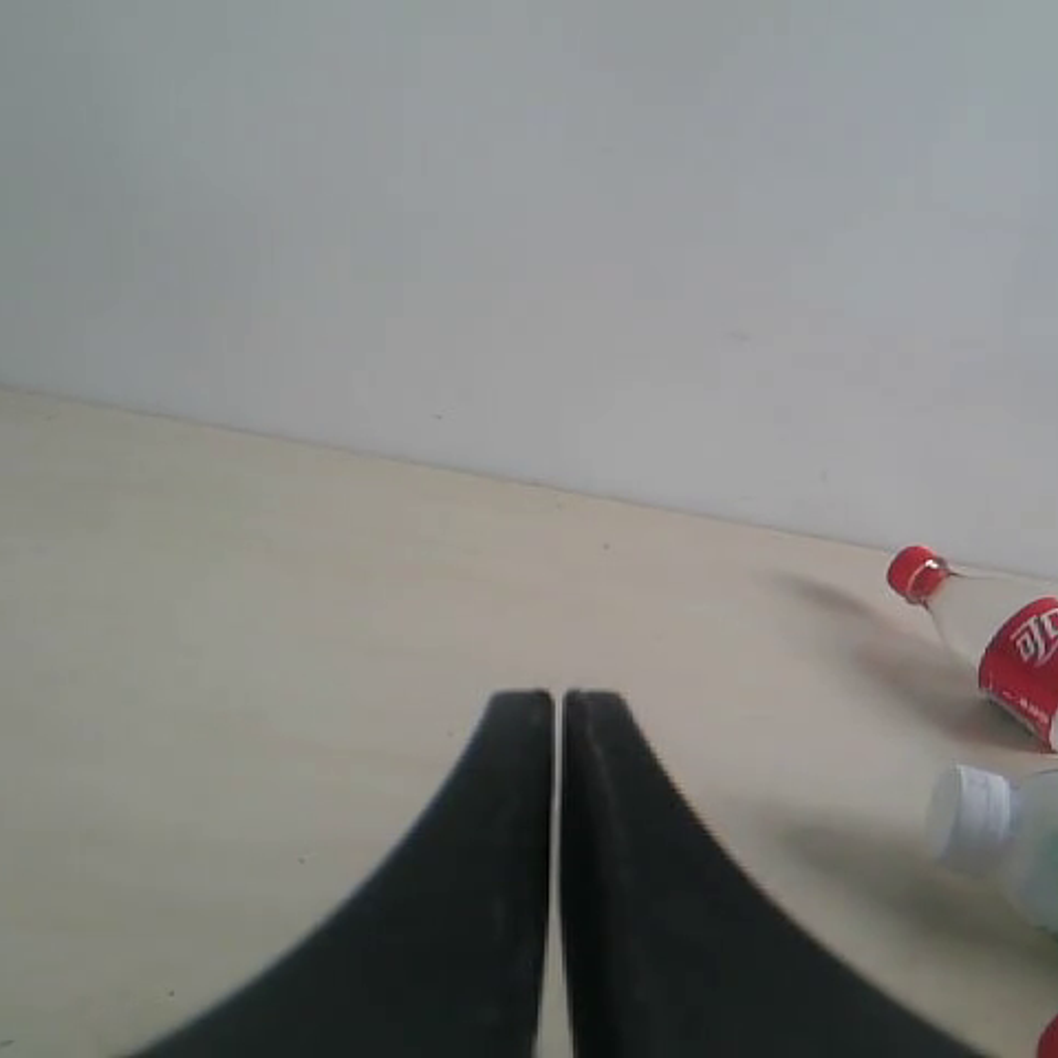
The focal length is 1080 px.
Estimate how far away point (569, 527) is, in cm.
66.2
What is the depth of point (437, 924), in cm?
7.3
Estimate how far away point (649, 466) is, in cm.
70.1
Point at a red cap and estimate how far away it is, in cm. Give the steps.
Pixel: (918, 571)
Edges: (896, 592), (935, 553)
Apparent size = √((935 − 896)² + (592 − 553)²) = 55 px
True size ≈ 3.1 cm
Depth = focal length × true size ÷ apparent size = 1080 × 3.1 ÷ 55 = 60.9 cm
